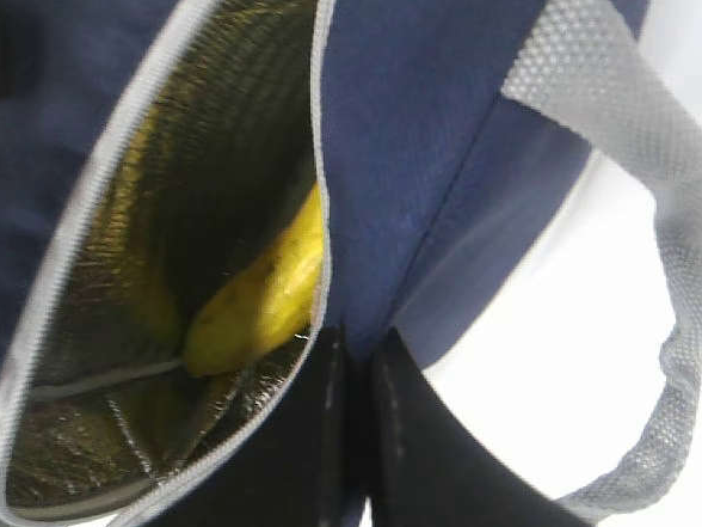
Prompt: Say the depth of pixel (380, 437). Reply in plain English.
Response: Approximately 8.5 cm.

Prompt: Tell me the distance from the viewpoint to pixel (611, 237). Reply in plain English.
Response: 31.4 cm from the camera.

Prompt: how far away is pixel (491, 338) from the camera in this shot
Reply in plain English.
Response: Pixel (491, 338) sits about 33.4 cm away.

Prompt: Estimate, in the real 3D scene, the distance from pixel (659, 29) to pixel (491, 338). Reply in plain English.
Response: I'd say 19.0 cm.

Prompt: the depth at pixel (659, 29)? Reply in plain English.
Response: It's about 30.9 cm away.

